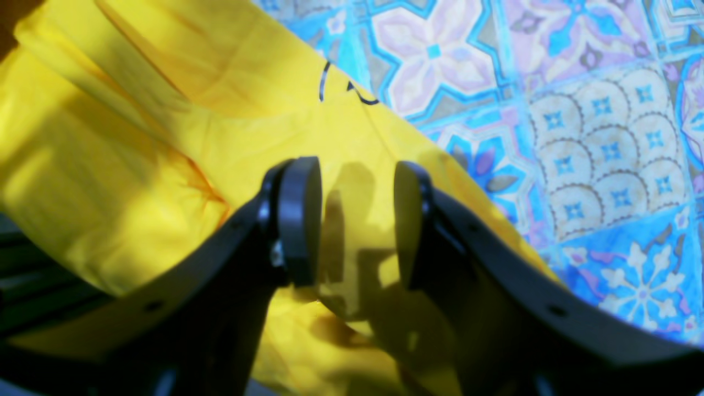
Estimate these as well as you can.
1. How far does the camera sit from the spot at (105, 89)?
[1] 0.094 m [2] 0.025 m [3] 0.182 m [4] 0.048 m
3
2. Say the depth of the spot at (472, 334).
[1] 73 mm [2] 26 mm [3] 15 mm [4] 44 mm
1
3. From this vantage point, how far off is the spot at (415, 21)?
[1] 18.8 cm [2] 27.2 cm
1
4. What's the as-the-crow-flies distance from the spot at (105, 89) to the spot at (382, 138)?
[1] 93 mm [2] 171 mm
2
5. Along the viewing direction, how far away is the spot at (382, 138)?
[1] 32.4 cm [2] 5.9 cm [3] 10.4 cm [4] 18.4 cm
4
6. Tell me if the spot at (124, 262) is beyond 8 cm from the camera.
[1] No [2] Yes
2
